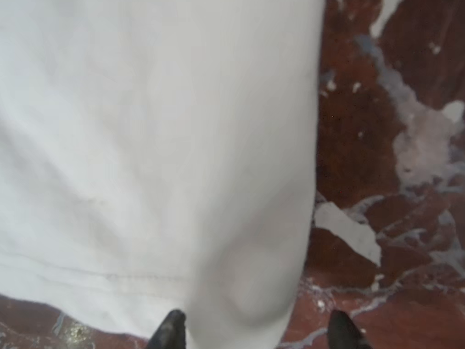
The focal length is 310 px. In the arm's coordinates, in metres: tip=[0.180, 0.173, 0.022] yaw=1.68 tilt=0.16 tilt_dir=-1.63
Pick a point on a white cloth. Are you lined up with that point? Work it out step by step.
White cloth: at (73, 33)
Where the gripper would land: (255, 289)
Error right in the picture ≈ -0.046 m
Error up in the picture ≈ 0.076 m
Picture right, in the arm's axes = (cos(yaw), sin(yaw)) = (cos(1.68), sin(1.68)) = (-0.109, 0.994)
Picture up, in the arm's axes = (-sin(yaw), cos(yaw)) = (-0.994, -0.109)
Move = error right · picture right + error up · picture up = -0.046 · (-0.109, 0.994) + 0.076 · (-0.994, -0.109) = (-0.071, -0.054) m
New position = tip + move = (0.180, 0.173) + (-0.071, -0.054) = (0.109, 0.119) m
Length of the move = √((-0.071)² + (-0.054)²) = 0.089 m
Lined up (within 0.02 m)? 0.089 ≥ 0.02, so no
